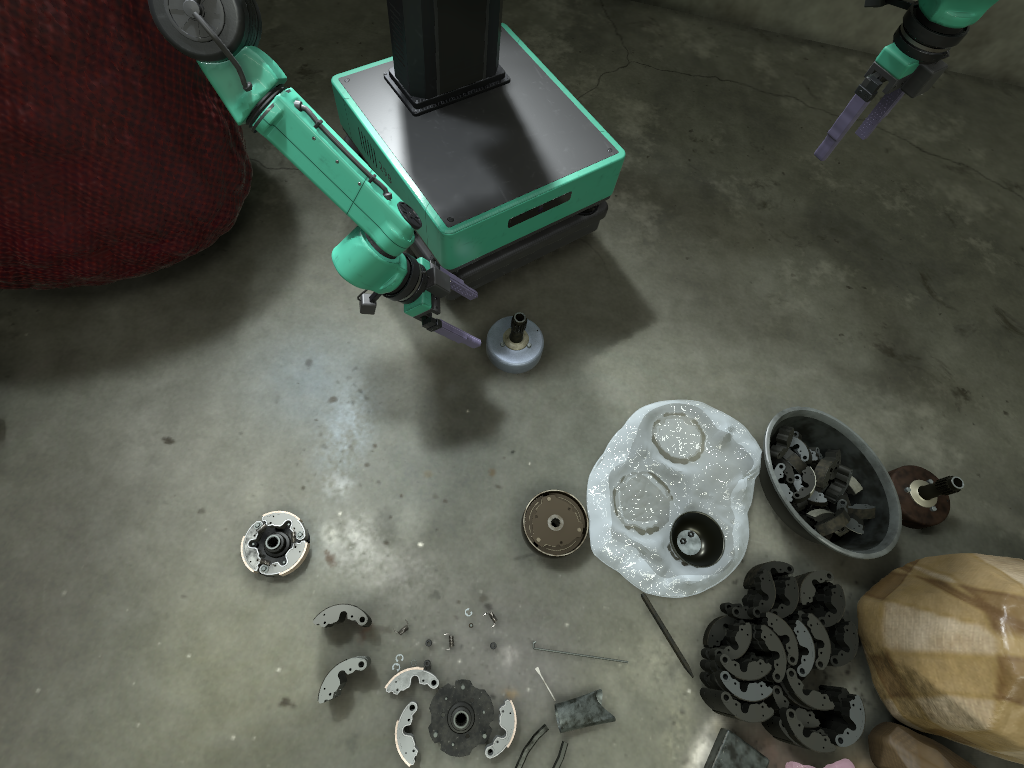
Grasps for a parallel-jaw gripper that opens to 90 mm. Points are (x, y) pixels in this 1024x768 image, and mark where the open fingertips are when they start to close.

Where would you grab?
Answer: [[580, 686], [590, 735]]

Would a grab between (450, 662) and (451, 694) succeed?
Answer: No

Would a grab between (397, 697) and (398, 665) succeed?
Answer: Yes

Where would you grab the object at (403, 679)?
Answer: [[411, 659], [413, 694]]

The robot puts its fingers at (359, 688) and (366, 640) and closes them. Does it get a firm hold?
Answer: Yes

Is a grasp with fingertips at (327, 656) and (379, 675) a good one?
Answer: Yes

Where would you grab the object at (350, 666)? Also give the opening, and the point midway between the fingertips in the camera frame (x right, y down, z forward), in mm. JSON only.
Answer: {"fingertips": [[333, 660], [352, 686]], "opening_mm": 46, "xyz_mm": [-250, 429, 818]}

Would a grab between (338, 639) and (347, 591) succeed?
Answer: Yes

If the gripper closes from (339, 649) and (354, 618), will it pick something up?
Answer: No

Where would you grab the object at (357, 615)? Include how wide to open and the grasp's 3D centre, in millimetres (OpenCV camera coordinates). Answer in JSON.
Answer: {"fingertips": [[343, 630], [345, 598]], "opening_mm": 46, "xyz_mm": [-258, 355, 852]}

